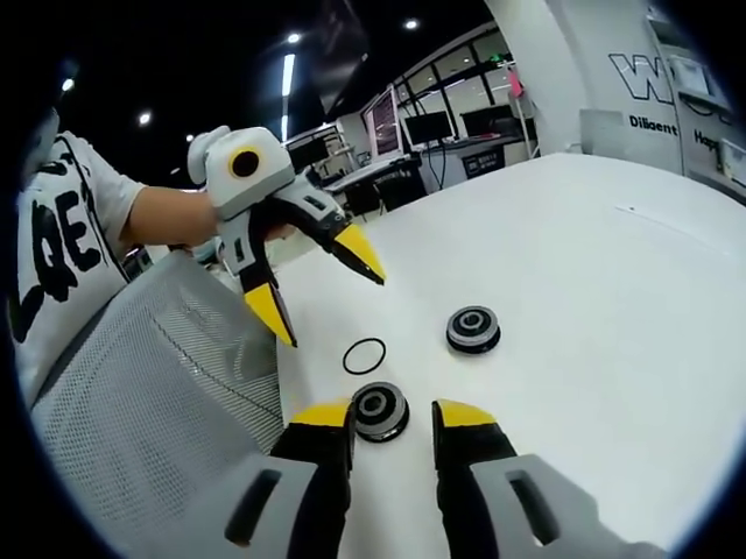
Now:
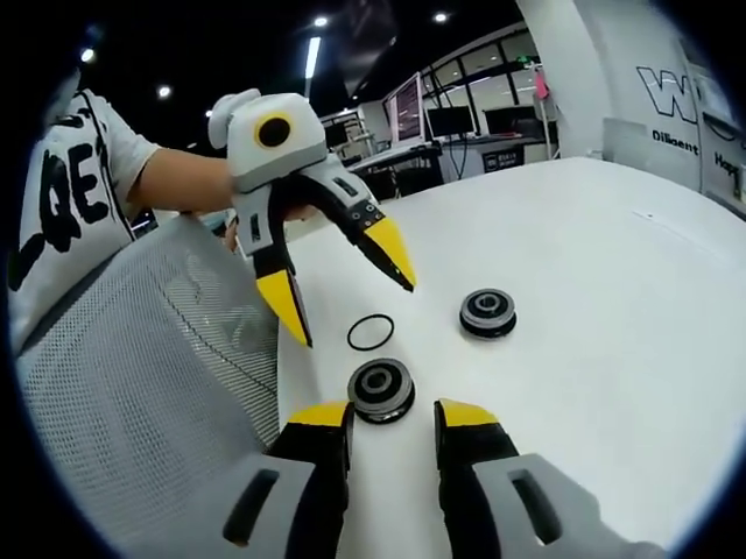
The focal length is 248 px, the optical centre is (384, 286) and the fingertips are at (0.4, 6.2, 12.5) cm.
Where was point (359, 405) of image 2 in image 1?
[359, 426]
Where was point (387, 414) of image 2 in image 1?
[384, 433]
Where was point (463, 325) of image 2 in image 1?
[450, 343]
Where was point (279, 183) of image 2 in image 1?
[256, 207]
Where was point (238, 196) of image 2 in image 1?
[221, 223]
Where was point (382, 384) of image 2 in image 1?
[378, 407]
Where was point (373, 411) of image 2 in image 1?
[371, 432]
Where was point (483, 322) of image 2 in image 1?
[468, 340]
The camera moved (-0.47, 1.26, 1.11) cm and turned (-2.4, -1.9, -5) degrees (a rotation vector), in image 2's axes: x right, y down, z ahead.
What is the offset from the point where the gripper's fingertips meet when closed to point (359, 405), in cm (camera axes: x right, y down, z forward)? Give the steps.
Same point in image 1: (359, 426)
Lens distortion: too large to triangulate
Depth by eye ≈ 13.7 cm
Right of the camera ≈ -1.5 cm
Down from the camera ≈ 7.2 cm
Offset = (right, down, depth) - fingertips = (-1.5, 7.2, 13.7) - (0.4, 6.2, 12.5) = (-1.9, 1.0, 1.2) cm
Between the fingers? maybe
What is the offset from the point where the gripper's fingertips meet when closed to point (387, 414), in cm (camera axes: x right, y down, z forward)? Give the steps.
Same point in image 1: (384, 433)
Lens distortion: too large to triangulate
Depth by eye ≈ 13.3 cm
Right of the camera ≈ 0.2 cm
Down from the camera ≈ 7.6 cm
Offset = (right, down, depth) - fingertips = (0.2, 7.6, 13.3) - (0.4, 6.2, 12.5) = (-0.2, 1.4, 0.8) cm
Between the fingers? maybe
